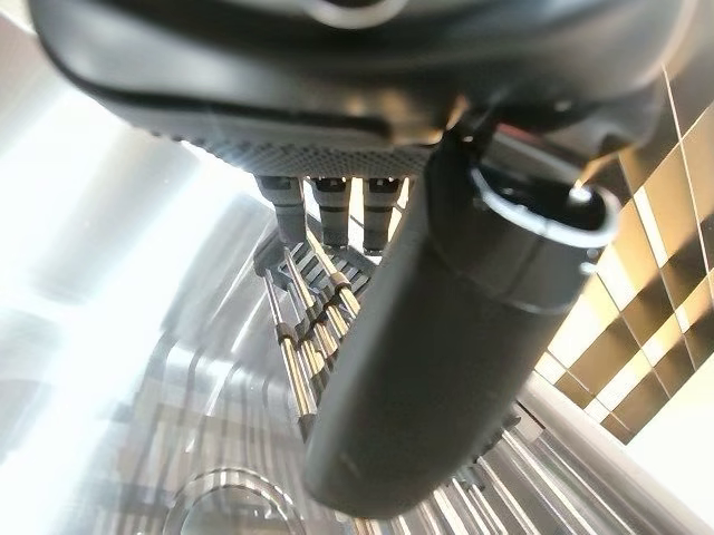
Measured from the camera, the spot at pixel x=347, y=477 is 0.068m away.
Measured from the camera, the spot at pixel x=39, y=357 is 0.291m away.
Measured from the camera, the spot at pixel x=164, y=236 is 0.333m away.
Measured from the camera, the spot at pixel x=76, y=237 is 0.311m away.
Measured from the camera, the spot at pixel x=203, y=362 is 0.390m away.
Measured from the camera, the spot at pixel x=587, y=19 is 0.038m away.
